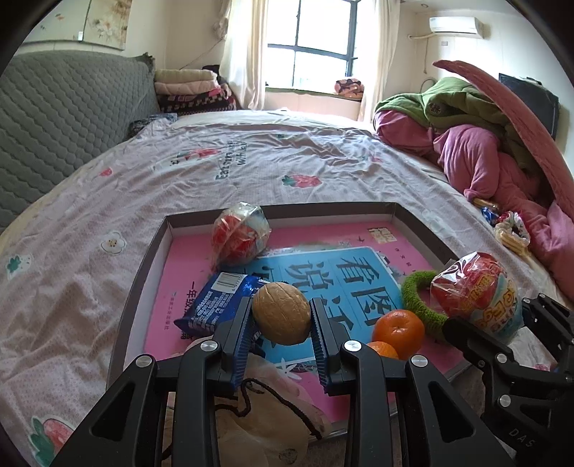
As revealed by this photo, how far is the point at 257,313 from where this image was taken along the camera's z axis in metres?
0.104

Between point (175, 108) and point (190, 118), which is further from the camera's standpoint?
point (175, 108)

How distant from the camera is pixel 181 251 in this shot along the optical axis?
0.222 meters

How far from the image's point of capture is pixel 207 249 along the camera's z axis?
0.227 m

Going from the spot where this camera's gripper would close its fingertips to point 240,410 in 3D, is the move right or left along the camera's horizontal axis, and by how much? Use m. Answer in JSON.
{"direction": "left", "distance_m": 0.022}

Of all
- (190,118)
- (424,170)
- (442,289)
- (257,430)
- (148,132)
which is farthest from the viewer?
(190,118)

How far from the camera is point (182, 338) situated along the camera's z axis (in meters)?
0.142

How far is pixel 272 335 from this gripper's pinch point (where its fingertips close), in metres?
0.031

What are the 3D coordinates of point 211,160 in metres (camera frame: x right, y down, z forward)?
(-0.154, -0.182, 0.430)

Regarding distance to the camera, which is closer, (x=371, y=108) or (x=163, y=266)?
(x=163, y=266)

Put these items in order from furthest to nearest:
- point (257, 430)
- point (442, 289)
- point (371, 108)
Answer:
point (371, 108), point (442, 289), point (257, 430)

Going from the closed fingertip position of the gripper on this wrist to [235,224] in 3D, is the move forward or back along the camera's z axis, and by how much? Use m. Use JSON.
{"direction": "forward", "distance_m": 0.055}

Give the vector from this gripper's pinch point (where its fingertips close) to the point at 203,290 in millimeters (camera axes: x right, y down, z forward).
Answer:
(-60, -2, 26)

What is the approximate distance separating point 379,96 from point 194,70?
7.344 feet

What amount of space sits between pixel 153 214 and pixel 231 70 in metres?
2.439

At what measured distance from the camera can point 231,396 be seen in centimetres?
6.4

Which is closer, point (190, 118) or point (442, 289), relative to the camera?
point (442, 289)

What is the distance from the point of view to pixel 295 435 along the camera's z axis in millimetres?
83

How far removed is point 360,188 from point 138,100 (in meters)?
1.393

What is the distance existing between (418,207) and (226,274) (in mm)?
342

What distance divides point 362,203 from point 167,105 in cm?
178.6

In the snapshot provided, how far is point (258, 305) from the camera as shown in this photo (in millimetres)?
104

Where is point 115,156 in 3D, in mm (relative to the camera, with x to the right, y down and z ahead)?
(-492, -262, 470)

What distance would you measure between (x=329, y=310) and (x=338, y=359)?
100 mm

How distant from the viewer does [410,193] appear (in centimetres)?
39.0

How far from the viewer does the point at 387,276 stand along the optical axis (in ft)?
0.668

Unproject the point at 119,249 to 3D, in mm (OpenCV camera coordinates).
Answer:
(-194, 3, 209)
